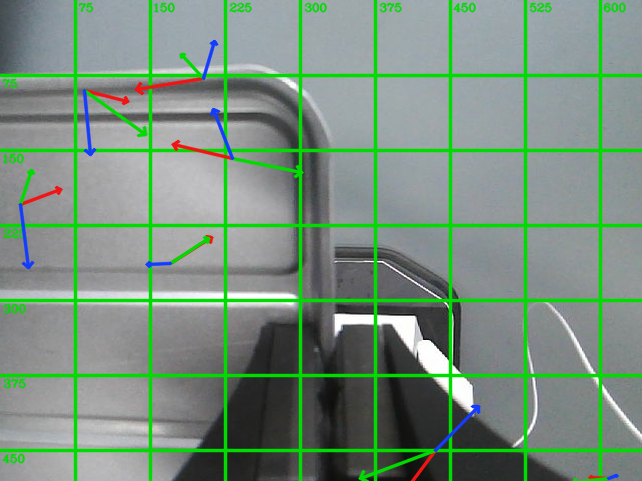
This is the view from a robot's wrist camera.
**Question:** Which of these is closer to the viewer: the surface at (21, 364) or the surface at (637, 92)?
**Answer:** The surface at (21, 364)

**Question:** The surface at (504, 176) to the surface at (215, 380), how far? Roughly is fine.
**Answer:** 87 centimetres

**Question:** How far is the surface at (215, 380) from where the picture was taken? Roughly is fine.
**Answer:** 12 centimetres

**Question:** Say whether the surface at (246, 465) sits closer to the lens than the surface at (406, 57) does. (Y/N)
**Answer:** Y

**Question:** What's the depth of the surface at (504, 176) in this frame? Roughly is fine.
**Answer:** 90 centimetres

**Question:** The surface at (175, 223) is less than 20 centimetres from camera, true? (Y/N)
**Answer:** Y

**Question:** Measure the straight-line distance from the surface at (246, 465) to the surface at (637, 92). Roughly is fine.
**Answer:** 109 centimetres

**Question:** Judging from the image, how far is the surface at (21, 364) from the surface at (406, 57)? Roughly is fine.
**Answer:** 89 centimetres

